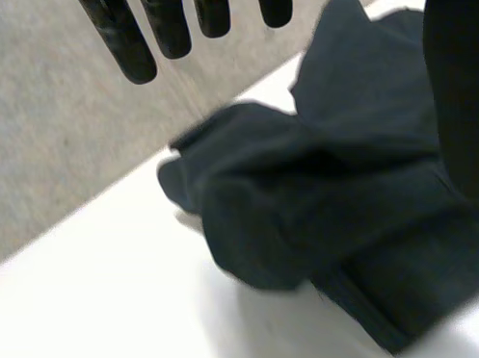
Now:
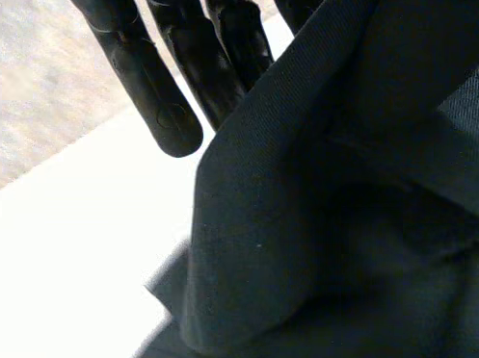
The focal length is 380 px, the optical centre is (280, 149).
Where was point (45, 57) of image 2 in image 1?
[62, 125]
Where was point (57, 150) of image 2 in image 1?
[71, 209]
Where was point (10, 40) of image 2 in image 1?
[31, 113]
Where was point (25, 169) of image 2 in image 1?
[42, 228]
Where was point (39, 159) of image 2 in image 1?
[55, 218]
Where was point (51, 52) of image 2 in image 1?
[67, 120]
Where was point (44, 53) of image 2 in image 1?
[61, 121]
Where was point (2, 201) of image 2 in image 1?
[20, 259]
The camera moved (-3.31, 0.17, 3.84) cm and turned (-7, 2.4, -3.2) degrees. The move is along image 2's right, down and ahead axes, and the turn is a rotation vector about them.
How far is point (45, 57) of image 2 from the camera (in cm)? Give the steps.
Same point in image 1: (62, 125)
Lens distortion: small
With the camera's turn undone = (62, 125) rotated by (7, -2.4, 3.2) degrees = (39, 63)
Shift in x = 39 - 45 = -6 px, too small to triangulate
Depth by eye ≈ 53.8 cm
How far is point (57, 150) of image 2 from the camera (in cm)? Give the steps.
Same point in image 1: (71, 209)
Lens distortion: small
With the camera's turn undone = (71, 209) rotated by (7, -2.4, 3.2) degrees = (50, 151)
Shift in x = 50 - 57 = -7 px, too small to triangulate
Depth by eye ≈ 57.8 cm
